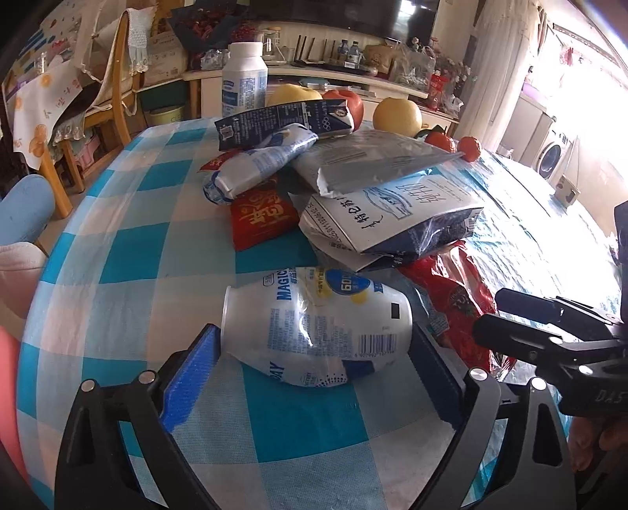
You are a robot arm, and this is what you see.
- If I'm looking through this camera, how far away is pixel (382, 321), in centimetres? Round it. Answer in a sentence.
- From the viewpoint of this photo, pixel (382, 321) is 10 cm away.
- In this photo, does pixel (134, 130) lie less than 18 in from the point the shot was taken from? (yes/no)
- no
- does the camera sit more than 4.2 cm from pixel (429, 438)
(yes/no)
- yes
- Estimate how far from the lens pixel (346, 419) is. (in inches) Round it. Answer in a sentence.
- Pixel (346, 419) is at a depth of 4 in.
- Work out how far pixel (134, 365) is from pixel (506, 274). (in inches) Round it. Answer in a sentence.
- The distance of pixel (134, 365) from pixel (506, 274) is about 12 in.
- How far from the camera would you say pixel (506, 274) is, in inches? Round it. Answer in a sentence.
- Seen from the camera, pixel (506, 274) lies at a depth of 7 in.
